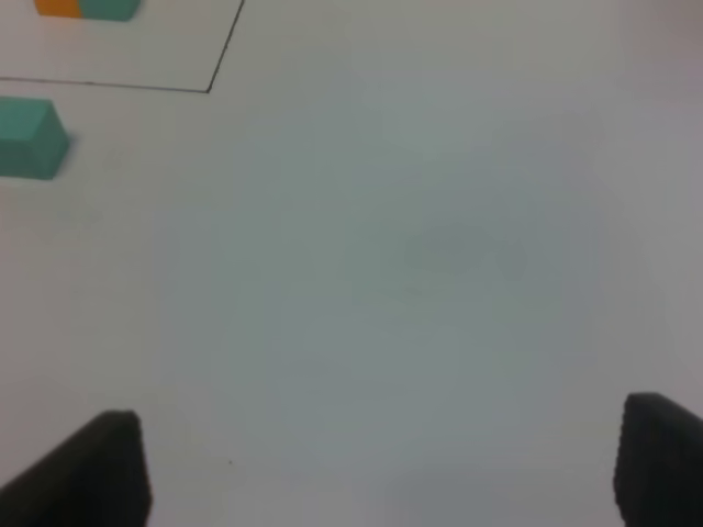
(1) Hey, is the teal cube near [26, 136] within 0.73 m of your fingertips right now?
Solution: yes
